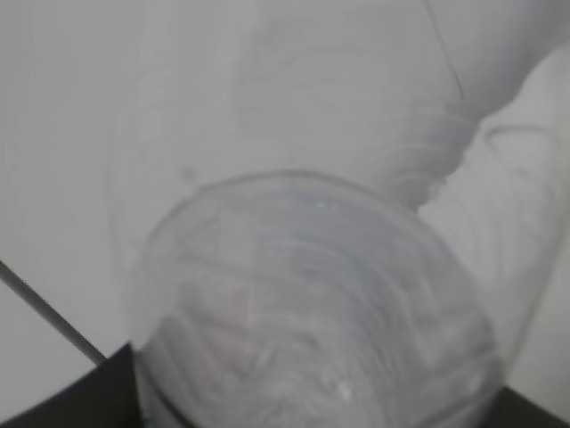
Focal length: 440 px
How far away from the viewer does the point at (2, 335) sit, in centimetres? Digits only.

29.1

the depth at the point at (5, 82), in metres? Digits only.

0.258

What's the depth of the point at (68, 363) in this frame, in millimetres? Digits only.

314

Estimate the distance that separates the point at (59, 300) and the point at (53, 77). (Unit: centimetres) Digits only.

14.7

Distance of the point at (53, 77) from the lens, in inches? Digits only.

10.4

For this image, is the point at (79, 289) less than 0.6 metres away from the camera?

Yep.

